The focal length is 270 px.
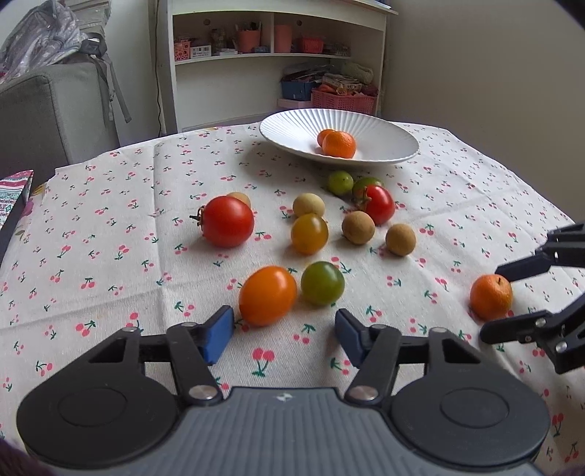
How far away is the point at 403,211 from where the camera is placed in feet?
0.854

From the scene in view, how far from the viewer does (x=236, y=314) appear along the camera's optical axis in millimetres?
165

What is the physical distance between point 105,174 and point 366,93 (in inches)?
48.36

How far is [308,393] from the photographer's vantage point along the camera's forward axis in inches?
2.39

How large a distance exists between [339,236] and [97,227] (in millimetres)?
235

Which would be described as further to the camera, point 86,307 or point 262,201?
point 262,201

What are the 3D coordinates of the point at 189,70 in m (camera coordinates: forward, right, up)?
(1.013, -0.441, 0.836)

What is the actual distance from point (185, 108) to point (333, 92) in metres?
0.704

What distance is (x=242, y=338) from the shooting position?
153 mm

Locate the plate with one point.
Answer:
(384, 155)

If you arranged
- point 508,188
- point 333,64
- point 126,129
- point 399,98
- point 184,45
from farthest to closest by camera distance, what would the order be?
point 333,64
point 399,98
point 126,129
point 184,45
point 508,188

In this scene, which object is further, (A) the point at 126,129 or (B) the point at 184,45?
(A) the point at 126,129

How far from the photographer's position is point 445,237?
22.7cm

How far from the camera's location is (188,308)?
0.167 metres

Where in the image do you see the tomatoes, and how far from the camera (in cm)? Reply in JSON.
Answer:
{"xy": [227, 221], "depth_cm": 19.2}

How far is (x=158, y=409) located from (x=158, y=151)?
389 mm

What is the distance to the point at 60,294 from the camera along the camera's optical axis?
0.539 feet

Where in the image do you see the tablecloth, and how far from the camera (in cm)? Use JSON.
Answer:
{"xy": [109, 256], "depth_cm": 19.8}

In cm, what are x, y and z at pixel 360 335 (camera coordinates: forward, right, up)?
(10.5, 3.1, -3.5)

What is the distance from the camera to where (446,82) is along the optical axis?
0.873m
